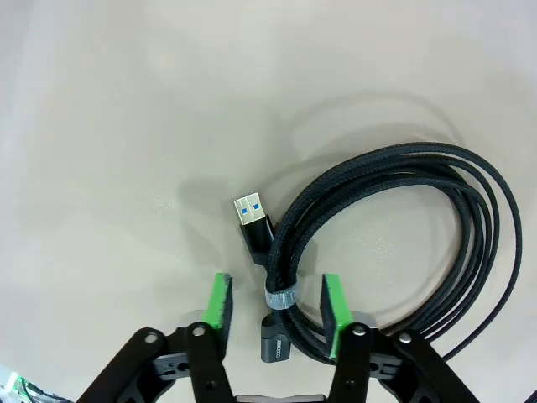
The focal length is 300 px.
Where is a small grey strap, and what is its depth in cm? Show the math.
Pixel: (281, 298)
Endpoints: (266, 300), (296, 295)
Size in the image = √((296 − 266)² + (300 − 295)²) = 30 px
Actual size ≈ 1.5 cm
Depth = focal length × actual size / size in the image = 300 × 1.5 / 30 = 15.0 cm
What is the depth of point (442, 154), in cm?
13.5
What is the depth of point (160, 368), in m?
0.09
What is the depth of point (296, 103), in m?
0.13
